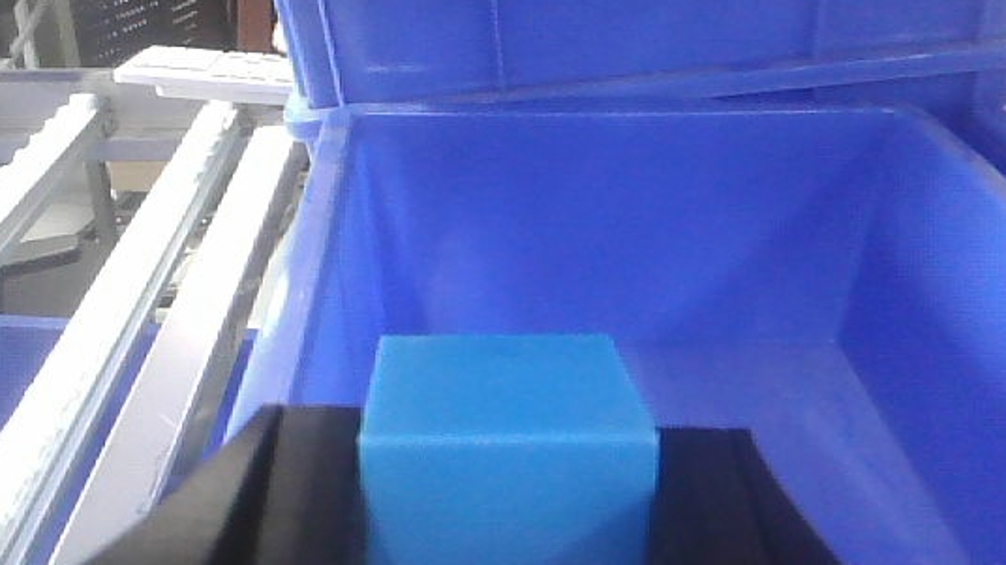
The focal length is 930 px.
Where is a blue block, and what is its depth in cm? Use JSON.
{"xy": [509, 447], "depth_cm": 10.5}
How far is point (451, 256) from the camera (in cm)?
58.1
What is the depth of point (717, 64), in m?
0.557
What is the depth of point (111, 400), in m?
0.619
